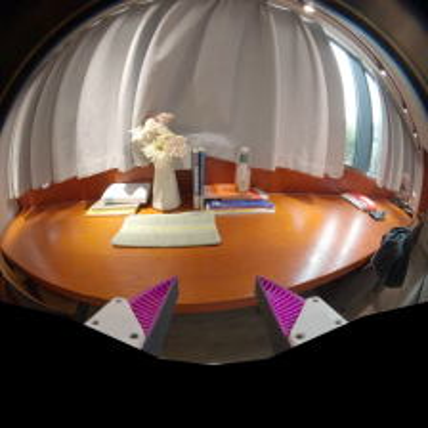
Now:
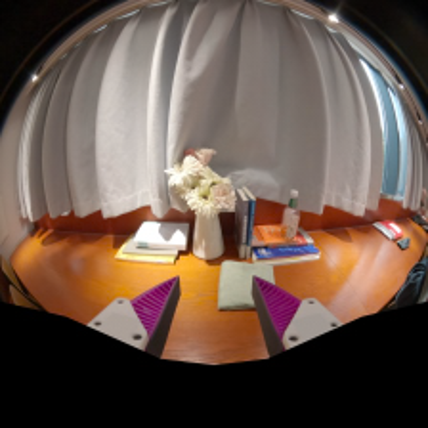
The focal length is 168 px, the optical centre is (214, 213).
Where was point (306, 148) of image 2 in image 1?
[257, 112]
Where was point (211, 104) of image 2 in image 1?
[173, 79]
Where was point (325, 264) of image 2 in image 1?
[281, 218]
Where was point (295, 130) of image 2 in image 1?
[248, 99]
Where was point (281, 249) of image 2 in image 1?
[235, 202]
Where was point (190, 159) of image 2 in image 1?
[150, 120]
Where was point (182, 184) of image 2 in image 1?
[142, 139]
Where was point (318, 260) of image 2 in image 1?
[273, 214]
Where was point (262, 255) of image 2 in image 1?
[216, 206]
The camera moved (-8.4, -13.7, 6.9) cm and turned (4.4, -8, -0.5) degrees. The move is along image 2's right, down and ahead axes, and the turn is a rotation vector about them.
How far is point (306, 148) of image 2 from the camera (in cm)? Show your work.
Match in image 1: (257, 112)
Lens distortion: too large to triangulate
Depth by eye ≈ 55.2 cm
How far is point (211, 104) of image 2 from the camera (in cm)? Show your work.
Match in image 1: (173, 79)
Lens distortion: too large to triangulate
Depth by eye ≈ 55.3 cm
